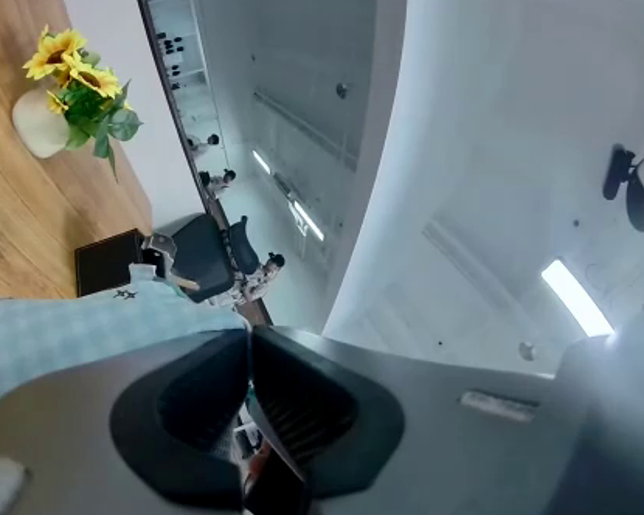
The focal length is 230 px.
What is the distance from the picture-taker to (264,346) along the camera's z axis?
10.2 centimetres

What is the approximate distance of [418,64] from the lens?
1.132 metres

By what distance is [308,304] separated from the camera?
4.717 meters

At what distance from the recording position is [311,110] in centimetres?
333.8

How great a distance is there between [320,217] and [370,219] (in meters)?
2.439

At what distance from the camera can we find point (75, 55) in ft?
0.350

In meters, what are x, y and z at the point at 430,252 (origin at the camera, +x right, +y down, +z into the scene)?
(1.380, -0.038, 3.018)

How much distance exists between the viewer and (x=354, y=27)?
1.956 meters

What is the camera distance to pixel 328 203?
411.4 centimetres

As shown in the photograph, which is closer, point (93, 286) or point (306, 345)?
point (306, 345)

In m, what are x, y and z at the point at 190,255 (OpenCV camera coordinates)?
(-0.617, 0.007, 0.995)

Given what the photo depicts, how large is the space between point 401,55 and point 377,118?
0.445m

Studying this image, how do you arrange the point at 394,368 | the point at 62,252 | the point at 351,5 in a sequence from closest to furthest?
1. the point at 394,368
2. the point at 62,252
3. the point at 351,5

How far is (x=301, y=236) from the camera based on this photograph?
5.010 metres

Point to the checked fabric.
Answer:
(41, 335)

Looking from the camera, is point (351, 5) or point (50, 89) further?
point (351, 5)

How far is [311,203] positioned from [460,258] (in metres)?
2.836

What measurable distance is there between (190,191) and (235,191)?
4.503m
